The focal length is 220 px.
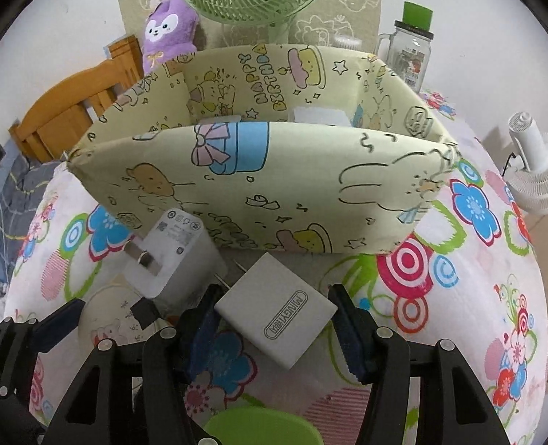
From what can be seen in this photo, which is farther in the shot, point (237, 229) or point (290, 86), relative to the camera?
point (290, 86)

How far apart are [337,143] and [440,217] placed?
16.1cm

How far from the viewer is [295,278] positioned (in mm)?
102

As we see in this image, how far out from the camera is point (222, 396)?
3.99 inches

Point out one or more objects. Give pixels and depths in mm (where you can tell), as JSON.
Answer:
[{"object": "flat white charger", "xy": [278, 316], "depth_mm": 92}, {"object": "small white fan", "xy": [536, 164]}, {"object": "green lid", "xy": [263, 434]}, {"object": "yellow cartoon-print storage bin", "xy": [260, 186], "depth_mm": 90}]

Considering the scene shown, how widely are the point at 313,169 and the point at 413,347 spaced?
0.080 m

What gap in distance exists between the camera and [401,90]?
105 millimetres

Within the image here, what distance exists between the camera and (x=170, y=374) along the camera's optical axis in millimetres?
52

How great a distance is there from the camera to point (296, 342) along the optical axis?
8.6 cm

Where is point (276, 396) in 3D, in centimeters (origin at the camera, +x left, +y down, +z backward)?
(-0.1, 10.1, -10.1)

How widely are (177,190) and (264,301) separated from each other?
0.064 metres

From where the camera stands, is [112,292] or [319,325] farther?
[112,292]

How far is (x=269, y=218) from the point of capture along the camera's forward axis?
110 millimetres

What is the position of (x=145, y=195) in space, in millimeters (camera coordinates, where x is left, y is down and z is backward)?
(65, -14, -100)

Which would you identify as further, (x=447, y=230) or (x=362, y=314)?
(x=447, y=230)

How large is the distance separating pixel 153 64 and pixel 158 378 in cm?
51.1

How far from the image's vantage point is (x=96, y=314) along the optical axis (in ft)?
0.346

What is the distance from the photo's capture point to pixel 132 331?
10.3cm
